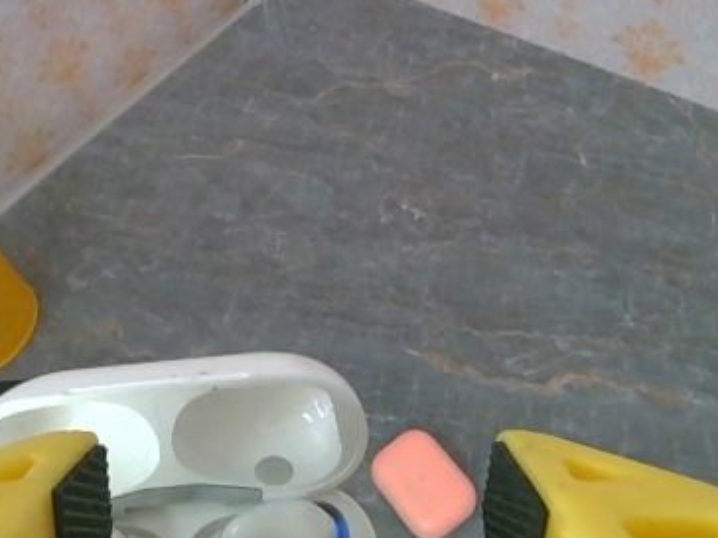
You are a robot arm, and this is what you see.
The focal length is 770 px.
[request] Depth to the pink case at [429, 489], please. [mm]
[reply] 441 mm
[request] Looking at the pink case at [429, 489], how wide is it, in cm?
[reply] 5.8 cm
